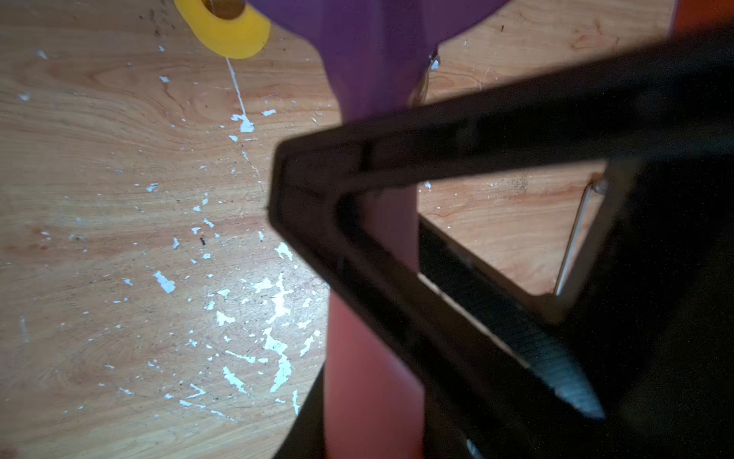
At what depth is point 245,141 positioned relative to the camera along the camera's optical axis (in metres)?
0.211

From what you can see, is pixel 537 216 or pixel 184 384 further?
pixel 537 216

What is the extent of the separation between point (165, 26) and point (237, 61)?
47mm

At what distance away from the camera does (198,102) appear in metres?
0.195

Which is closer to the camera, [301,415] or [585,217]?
[301,415]

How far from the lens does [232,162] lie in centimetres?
21.1

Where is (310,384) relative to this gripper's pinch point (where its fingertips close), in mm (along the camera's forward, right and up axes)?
(188, -67, -118)

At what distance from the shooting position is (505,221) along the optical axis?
12.84 inches

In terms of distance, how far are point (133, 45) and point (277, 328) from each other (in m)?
0.238

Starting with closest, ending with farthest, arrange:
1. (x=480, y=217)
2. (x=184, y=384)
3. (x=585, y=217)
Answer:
(x=184, y=384), (x=480, y=217), (x=585, y=217)

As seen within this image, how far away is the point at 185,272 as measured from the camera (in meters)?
0.218

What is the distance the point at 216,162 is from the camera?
0.208 m

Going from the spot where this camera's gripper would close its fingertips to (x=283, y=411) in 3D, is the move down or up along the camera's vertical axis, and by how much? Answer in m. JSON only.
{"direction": "down", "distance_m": 0.143}

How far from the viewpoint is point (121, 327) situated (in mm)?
211

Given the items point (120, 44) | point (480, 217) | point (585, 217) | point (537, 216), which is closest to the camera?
point (120, 44)

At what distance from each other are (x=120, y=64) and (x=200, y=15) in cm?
6.7

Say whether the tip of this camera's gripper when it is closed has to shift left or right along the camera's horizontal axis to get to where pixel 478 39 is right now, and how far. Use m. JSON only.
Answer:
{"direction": "right", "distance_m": 0.108}

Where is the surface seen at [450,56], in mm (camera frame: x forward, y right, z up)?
(254, 78, 153)

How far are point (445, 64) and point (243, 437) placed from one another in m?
0.414

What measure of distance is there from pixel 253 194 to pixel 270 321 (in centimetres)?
11.8

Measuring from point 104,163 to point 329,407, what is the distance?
23.1 cm

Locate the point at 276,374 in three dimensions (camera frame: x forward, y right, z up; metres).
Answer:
(0.267, -0.098, -0.148)

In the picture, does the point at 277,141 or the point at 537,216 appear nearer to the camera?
the point at 277,141

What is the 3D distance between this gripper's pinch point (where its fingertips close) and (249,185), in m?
0.181

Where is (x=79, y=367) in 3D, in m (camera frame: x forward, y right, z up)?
(0.208, -0.236, -0.110)

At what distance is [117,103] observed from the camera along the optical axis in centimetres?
18.0

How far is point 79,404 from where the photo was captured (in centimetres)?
21.4
